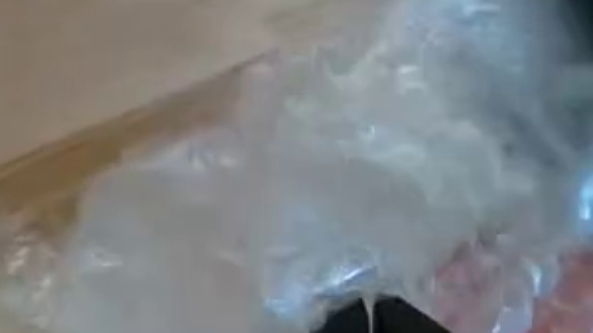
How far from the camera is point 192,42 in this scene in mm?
263

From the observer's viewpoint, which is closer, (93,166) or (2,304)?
(2,304)

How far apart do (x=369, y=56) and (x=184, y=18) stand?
0.088m

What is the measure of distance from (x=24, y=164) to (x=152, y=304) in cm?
5.9

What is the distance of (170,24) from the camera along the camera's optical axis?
0.858 feet

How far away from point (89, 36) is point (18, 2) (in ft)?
0.082

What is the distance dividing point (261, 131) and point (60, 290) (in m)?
0.102

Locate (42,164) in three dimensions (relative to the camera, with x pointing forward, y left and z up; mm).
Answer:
(203, 80, 0)

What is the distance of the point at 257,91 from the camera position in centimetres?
26.7

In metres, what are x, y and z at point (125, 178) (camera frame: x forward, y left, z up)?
(0.216, 0.057, -0.004)

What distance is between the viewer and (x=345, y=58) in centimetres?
29.8

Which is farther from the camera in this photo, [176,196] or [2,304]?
[176,196]

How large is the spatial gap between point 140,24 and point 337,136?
89 millimetres

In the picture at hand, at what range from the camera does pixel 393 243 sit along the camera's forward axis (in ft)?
0.813

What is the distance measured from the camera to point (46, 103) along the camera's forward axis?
0.214 metres

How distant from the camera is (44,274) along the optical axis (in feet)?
0.609

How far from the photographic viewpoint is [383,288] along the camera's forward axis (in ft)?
0.779

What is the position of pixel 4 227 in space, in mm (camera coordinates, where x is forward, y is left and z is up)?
(187, 85, -18)

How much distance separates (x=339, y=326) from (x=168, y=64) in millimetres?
183

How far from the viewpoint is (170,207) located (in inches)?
8.58
